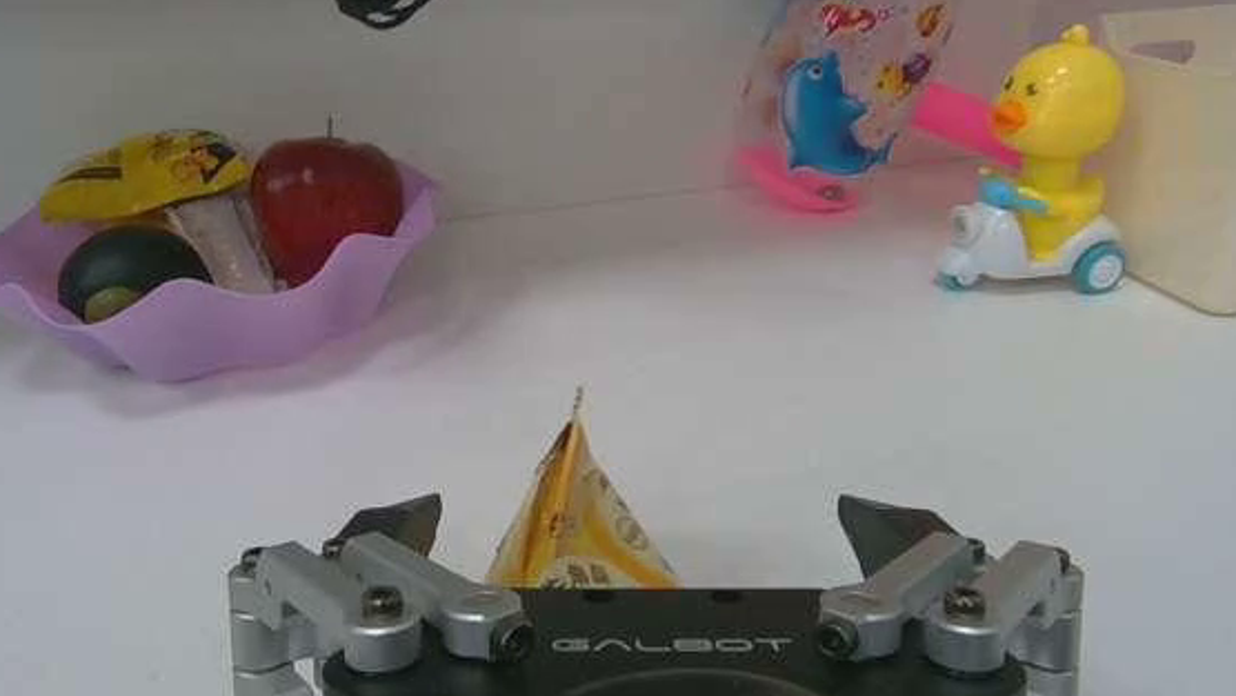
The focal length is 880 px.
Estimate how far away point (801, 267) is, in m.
0.48
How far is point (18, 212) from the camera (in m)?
0.50
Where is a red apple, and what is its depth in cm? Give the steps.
Pixel: (323, 199)
Opposite edges: (259, 230), (387, 158)
Span in pixels = sqrt((387 - 259)**2 + (230 - 158)**2) = 147 px
Real span ~ 7.1 cm
Distance from the camera = focal length * real span / span in pixels = 880 * 7.1 / 147 = 42.5 cm
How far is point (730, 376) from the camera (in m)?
0.38
